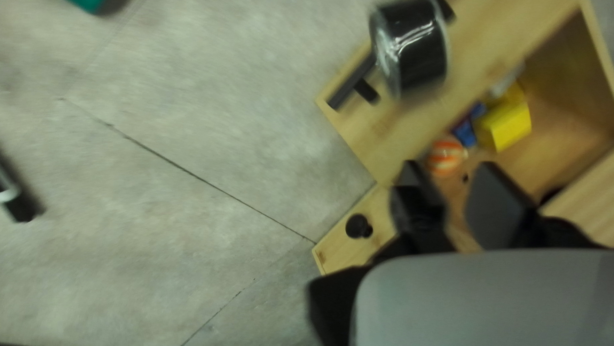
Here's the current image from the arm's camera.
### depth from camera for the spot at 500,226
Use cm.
around 13 centimeters

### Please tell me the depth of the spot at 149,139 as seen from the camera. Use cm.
around 31 centimeters

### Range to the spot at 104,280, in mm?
around 389 millimeters

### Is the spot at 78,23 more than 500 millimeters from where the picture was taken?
no

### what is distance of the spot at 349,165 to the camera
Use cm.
around 41 centimeters

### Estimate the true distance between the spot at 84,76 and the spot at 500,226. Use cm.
around 29 centimeters

